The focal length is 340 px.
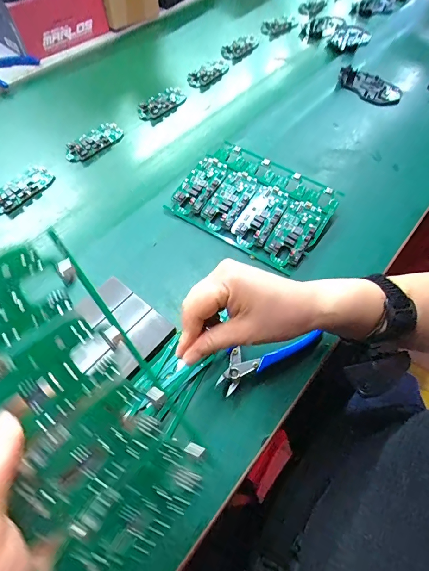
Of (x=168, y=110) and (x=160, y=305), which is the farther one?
(x=168, y=110)

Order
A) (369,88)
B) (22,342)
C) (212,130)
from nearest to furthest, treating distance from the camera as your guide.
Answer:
(22,342) < (212,130) < (369,88)

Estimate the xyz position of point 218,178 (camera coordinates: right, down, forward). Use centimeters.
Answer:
(0.5, -14.8, 46.4)

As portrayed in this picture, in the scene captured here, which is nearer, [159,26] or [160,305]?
[160,305]

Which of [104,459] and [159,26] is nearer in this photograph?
[104,459]

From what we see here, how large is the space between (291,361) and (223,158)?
0.304 meters

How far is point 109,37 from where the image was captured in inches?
26.89

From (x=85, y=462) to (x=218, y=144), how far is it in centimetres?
45.4

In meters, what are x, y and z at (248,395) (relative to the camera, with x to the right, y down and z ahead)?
(0.034, 0.111, 0.338)

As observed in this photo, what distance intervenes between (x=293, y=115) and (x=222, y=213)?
281 mm

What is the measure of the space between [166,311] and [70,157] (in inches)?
11.95

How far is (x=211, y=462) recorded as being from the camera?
12.25 inches

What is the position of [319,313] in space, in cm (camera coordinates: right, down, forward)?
(8.1, 2.1, 26.0)

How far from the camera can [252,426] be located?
1.082 feet

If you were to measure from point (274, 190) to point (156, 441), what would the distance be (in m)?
0.350

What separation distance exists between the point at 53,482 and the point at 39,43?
736mm

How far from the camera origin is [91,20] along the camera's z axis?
0.641m

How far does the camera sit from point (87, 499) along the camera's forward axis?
189mm

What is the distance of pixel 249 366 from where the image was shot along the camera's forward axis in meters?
0.344

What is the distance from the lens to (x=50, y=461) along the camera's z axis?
7.16 inches

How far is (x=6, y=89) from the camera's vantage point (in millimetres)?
589

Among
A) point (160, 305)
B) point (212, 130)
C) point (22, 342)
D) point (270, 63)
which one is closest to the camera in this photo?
point (22, 342)

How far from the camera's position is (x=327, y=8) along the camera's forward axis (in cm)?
78.4
